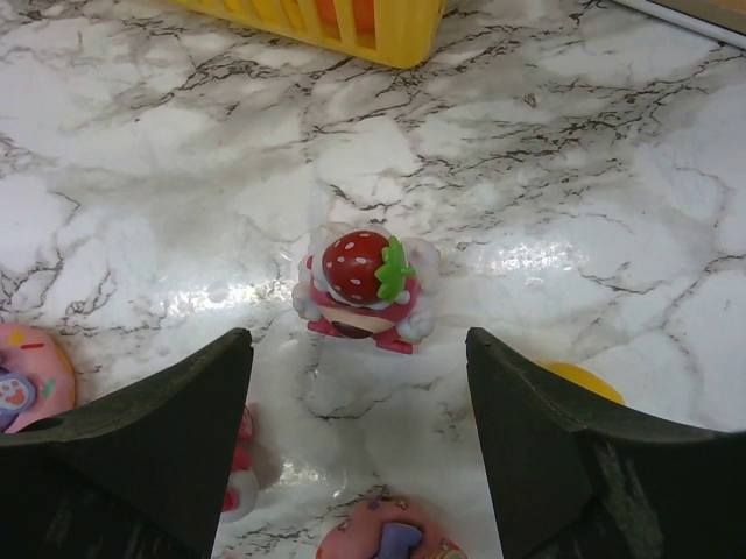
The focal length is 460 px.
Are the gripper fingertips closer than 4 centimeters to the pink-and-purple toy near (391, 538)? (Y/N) N
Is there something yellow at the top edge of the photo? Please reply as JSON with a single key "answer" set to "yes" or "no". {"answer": "yes"}
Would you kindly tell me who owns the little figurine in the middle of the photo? I'm sorry, but I can't tell from the photo who owns it.
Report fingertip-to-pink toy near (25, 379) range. ~13.6 centimeters
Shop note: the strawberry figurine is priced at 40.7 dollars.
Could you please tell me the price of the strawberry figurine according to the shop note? The strawberry figurine is priced at 40.7 dollars.
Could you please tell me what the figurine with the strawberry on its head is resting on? A marble-patterned surface
